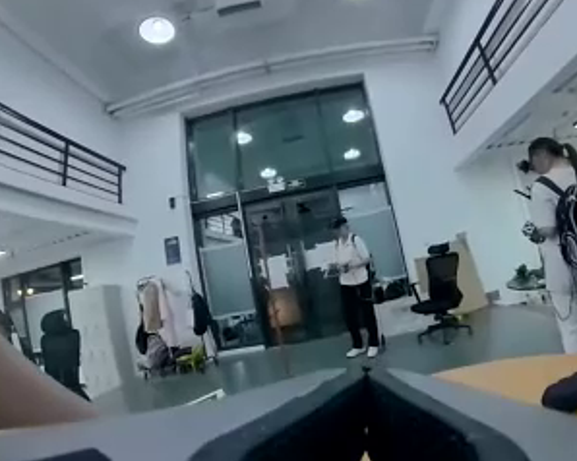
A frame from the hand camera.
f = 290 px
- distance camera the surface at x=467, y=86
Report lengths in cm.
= 341.1
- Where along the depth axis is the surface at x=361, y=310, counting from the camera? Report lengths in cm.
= 344.7
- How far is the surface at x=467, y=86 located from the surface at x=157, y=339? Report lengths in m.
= 6.011
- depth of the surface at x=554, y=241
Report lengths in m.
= 1.078
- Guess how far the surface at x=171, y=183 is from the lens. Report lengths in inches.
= 201.3
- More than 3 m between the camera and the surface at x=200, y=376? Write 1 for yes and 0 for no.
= 1
